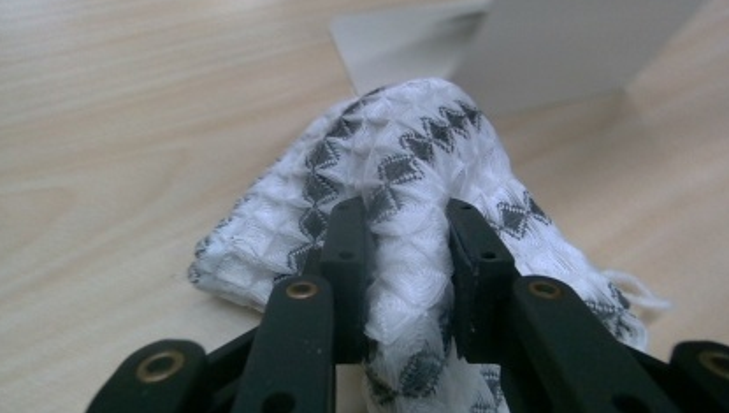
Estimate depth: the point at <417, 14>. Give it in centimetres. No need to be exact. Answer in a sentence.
Looking through the camera, the point at <417, 14> is about 21 centimetres away.

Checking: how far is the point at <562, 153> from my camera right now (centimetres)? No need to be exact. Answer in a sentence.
The depth of the point at <562, 153> is 18 centimetres.

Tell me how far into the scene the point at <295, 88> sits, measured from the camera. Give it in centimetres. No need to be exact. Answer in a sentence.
Relative to the camera, the point at <295, 88> sits at a depth of 18 centimetres.

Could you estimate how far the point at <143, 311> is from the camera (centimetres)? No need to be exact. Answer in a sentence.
The picture puts the point at <143, 311> at a depth of 13 centimetres.

